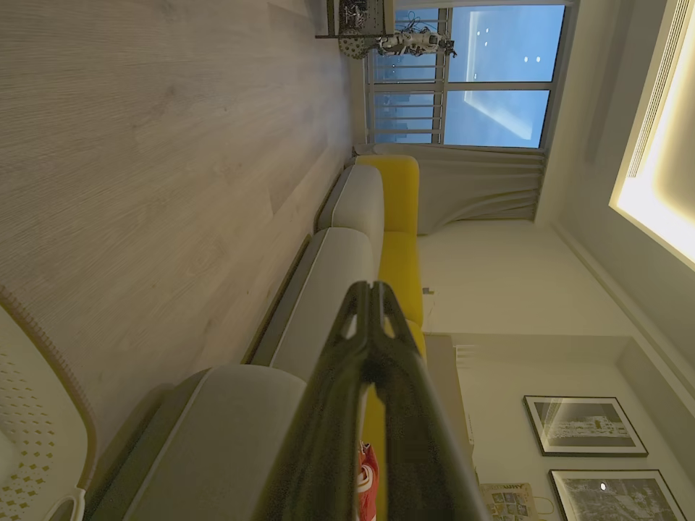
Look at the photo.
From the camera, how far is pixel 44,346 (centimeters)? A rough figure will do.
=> ~38 centimeters
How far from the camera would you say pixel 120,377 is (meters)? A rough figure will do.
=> ~0.69 meters
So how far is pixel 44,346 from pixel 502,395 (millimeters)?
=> ~2545 millimeters
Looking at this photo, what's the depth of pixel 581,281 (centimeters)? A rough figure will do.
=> ~295 centimeters
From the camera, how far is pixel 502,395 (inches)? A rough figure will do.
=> ~93 inches
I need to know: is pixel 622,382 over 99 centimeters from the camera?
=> Yes
